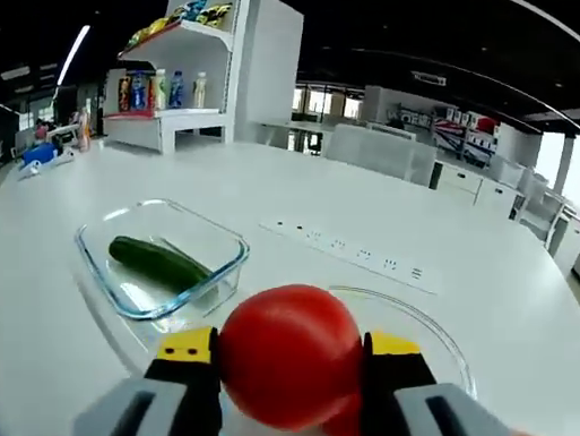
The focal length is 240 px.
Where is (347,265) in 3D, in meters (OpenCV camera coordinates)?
(0.079, 0.065, 0.317)

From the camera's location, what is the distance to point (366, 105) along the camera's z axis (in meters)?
5.11

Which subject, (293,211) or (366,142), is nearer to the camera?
(293,211)

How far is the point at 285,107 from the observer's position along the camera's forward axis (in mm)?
3073

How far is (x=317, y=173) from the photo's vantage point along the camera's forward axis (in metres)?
0.71

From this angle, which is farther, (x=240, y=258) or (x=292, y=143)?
(x=292, y=143)

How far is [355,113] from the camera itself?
5.11 metres

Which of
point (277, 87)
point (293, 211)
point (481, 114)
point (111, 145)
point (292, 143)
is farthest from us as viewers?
point (481, 114)

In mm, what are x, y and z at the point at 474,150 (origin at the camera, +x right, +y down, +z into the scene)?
(4501, -1645, 4354)

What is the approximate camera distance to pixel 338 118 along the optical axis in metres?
5.05

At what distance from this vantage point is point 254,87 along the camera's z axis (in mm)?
2445

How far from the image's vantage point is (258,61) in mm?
2317

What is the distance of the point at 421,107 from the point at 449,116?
0.76 metres

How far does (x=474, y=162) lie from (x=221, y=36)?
19.802 ft

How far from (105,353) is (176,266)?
121 mm

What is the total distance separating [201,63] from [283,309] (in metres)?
1.23

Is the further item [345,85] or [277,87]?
[345,85]

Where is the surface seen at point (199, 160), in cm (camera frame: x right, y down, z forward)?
(-29.9, -19.1, 73.3)

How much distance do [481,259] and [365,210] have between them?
0.914 ft

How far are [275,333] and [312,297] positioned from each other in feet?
0.08

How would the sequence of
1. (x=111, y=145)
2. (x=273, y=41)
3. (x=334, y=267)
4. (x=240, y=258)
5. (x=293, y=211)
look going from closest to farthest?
(x=240, y=258), (x=334, y=267), (x=293, y=211), (x=111, y=145), (x=273, y=41)

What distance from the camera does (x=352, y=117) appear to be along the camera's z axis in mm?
5188

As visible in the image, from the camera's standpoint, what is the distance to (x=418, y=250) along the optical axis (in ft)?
1.22
